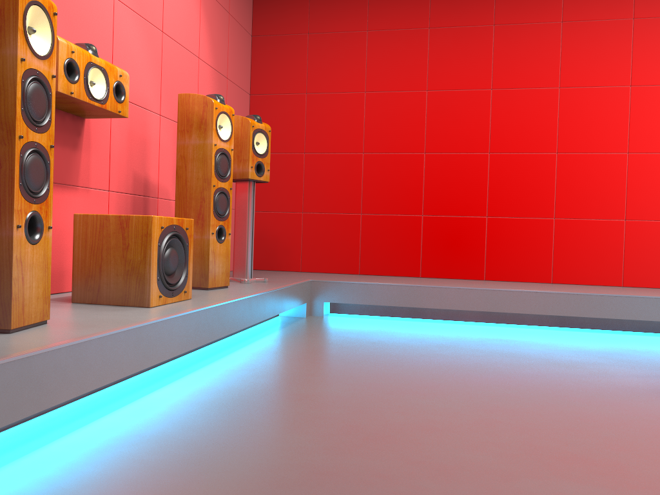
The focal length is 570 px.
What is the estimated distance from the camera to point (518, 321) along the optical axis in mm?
3873

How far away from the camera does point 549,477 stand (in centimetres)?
134

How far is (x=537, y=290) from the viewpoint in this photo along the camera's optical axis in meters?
3.66

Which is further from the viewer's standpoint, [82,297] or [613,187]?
[613,187]

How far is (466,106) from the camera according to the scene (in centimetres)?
451

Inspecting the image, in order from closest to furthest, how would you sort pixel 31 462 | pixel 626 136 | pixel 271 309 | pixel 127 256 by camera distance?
1. pixel 31 462
2. pixel 127 256
3. pixel 271 309
4. pixel 626 136

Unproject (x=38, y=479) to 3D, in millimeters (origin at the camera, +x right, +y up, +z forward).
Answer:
(-634, -504, 1242)

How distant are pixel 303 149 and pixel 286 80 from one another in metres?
0.61

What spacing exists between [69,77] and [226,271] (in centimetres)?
126

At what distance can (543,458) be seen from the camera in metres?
1.46

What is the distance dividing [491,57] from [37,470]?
4217 mm

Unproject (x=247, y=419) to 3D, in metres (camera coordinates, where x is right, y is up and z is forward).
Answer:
(-0.24, -0.51, 1.69)

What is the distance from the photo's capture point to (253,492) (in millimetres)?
1215

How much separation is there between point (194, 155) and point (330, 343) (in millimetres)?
1219

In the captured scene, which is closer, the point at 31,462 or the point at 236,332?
the point at 31,462

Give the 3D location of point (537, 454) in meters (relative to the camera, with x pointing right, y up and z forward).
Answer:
(0.54, -0.54, 1.49)

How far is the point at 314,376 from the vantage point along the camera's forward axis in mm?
2250

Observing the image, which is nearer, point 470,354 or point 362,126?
point 470,354

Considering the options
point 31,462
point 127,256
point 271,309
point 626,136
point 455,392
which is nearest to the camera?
point 31,462

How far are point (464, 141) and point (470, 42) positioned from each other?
775mm

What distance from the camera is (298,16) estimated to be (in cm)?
480

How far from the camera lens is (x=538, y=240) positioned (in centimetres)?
441

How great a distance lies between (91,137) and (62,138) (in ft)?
0.69
